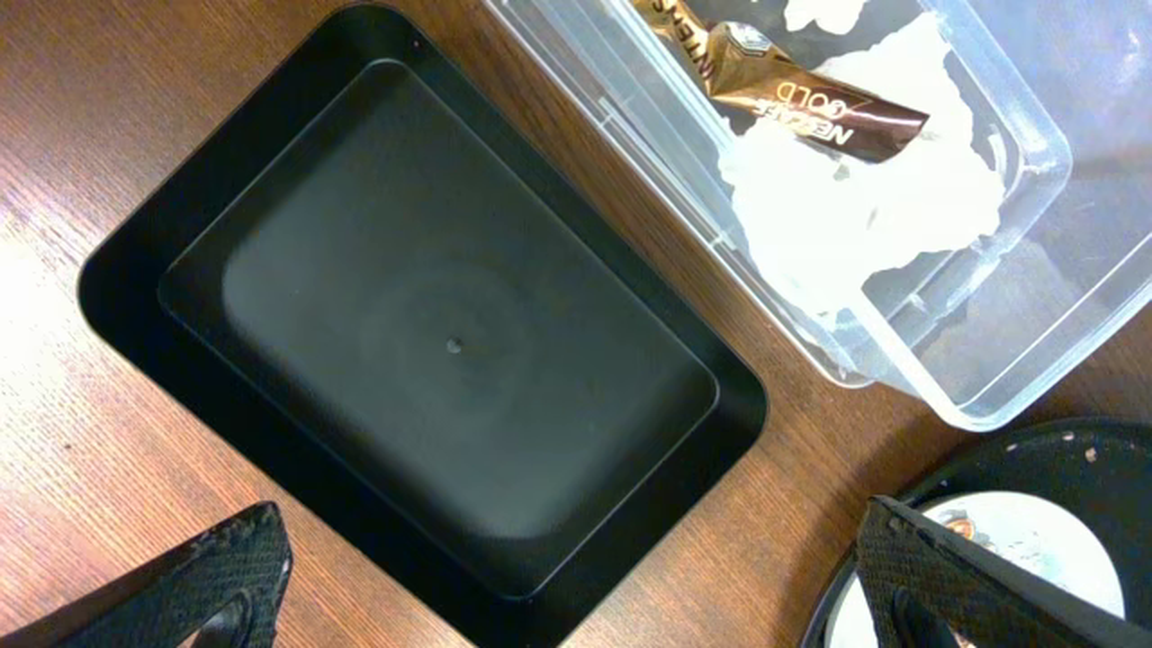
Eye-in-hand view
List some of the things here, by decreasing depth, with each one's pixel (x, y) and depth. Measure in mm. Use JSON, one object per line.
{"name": "black round tray", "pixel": [1098, 470], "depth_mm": 356}
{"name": "white round plate", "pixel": [1035, 535], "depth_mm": 345}
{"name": "clear plastic container", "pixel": [1059, 96], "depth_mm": 304}
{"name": "white crumpled tissue", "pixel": [818, 224], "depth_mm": 299}
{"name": "black rectangular tray", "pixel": [364, 279], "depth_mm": 291}
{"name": "brown gold candy wrapper", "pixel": [737, 65], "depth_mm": 275}

